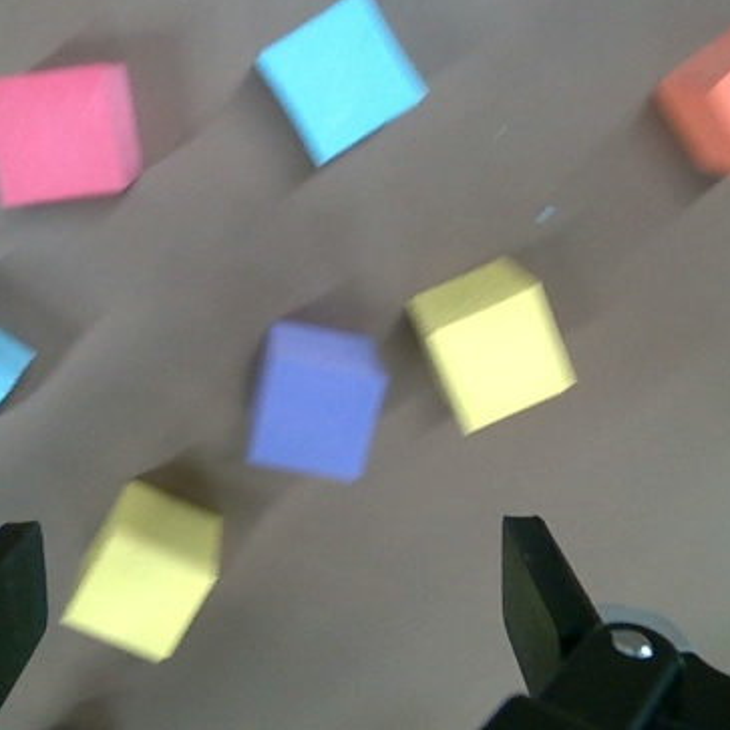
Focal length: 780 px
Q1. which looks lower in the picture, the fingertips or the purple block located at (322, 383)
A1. In the picture, the fingertips appear lower than the purple block located at (322, 383).

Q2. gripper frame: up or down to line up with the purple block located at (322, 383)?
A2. For pointing at the purple block located at (322, 383), the required vertical shift in the gripper's frame is down.

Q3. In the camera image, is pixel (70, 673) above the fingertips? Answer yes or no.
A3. No.

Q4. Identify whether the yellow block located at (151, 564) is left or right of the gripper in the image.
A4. The answer is left.

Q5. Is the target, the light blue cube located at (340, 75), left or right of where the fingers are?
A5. I'm going with right.

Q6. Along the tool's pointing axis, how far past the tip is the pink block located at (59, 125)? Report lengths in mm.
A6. Approx. 214 mm.

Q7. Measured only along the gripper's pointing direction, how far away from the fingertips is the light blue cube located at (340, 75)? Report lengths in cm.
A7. Around 21.9 cm to go.

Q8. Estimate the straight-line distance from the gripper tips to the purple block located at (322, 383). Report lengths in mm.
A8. approx 242 mm

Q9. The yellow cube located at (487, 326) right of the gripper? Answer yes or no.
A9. yes

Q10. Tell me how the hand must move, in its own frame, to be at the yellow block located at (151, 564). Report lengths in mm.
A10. It's 80 mm left, 138 mm down and 241 mm forward in the gripper's frame.

